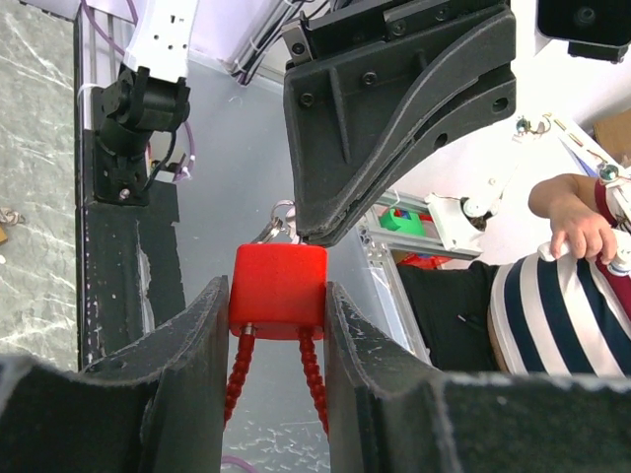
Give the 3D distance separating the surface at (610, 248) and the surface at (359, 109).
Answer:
801 mm
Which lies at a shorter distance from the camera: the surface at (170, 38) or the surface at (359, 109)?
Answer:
the surface at (359, 109)
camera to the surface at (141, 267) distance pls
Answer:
523 mm
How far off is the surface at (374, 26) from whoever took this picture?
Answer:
193 mm
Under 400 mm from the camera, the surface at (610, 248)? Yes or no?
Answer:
no
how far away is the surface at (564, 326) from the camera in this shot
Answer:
917 mm
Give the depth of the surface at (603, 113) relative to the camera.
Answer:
1997 mm
